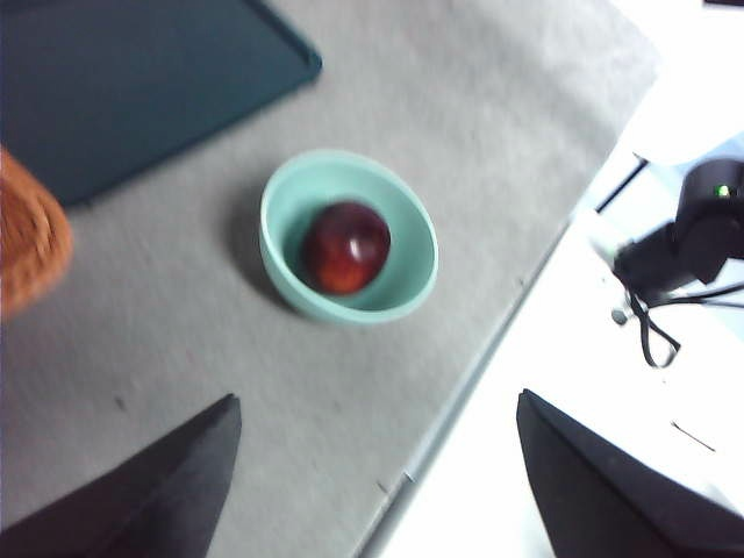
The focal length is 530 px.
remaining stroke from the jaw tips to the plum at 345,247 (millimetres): 214
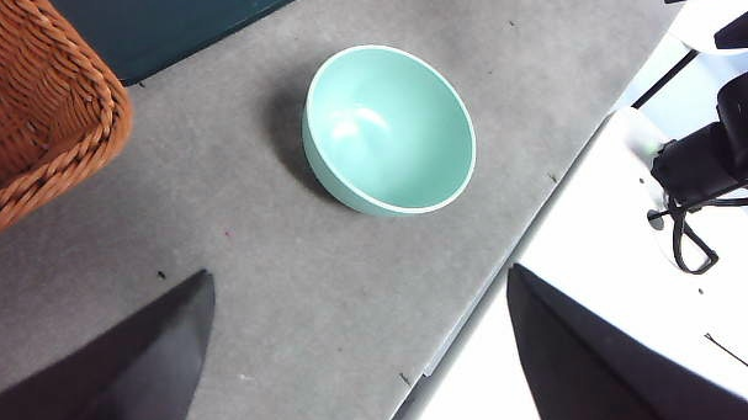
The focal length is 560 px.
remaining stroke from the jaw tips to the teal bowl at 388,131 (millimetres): 292
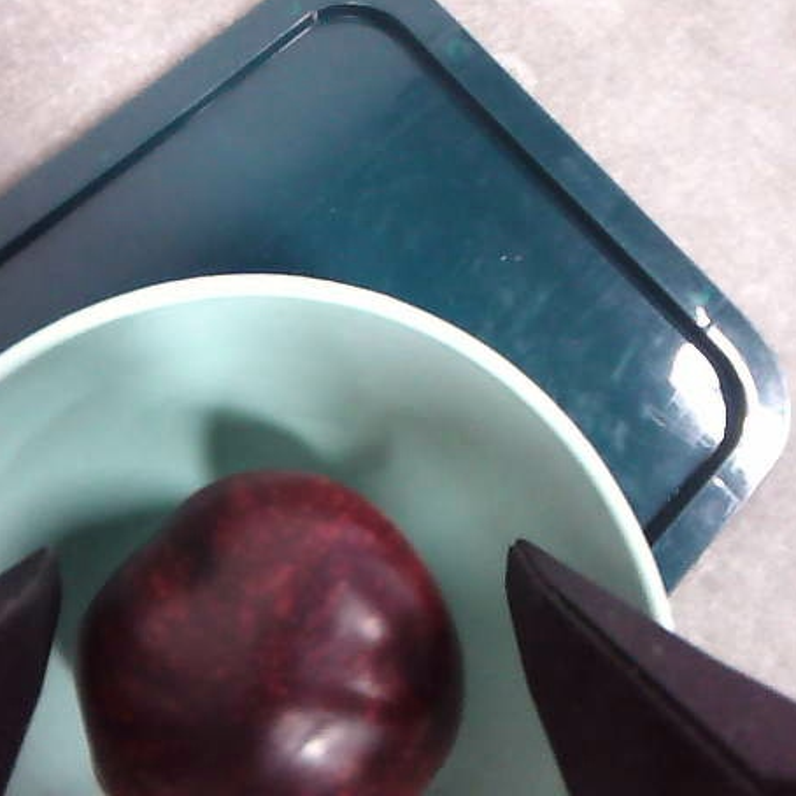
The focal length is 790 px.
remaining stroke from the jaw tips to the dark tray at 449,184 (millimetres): 95
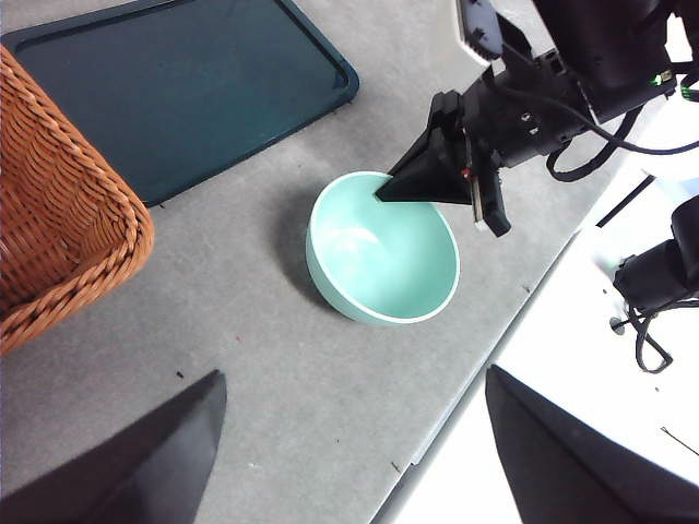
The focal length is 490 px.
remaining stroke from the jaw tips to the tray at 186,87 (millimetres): 326
